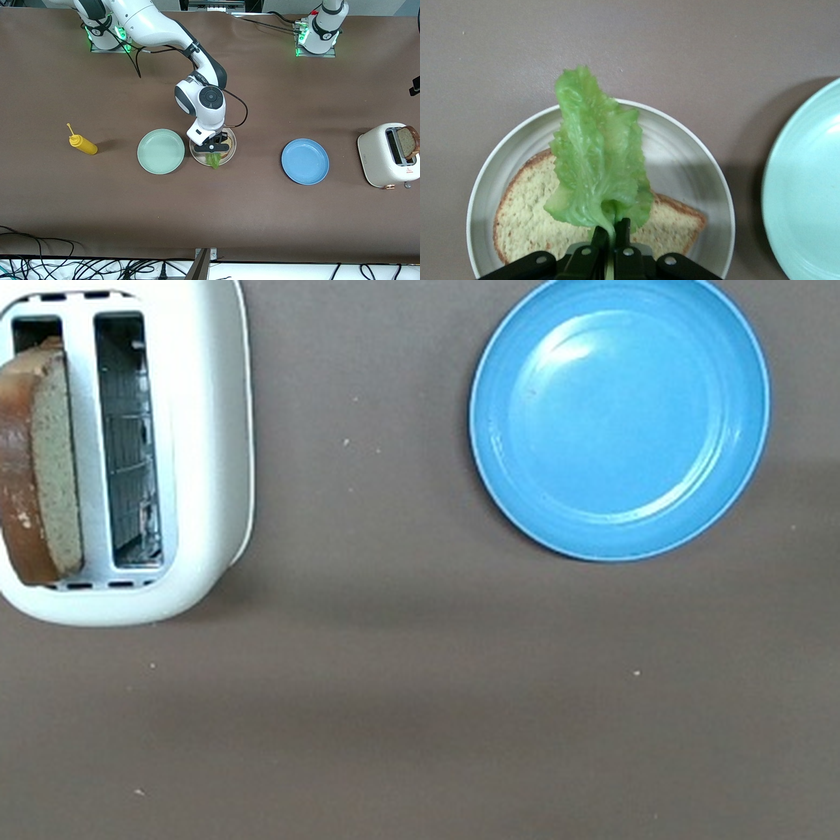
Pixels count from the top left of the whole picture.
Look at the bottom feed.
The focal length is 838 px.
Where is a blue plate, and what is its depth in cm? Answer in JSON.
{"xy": [618, 408], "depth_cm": 56.5}
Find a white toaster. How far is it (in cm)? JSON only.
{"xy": [190, 373], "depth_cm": 41.8}
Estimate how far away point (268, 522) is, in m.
0.592
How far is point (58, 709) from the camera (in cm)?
62.0
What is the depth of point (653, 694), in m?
0.609
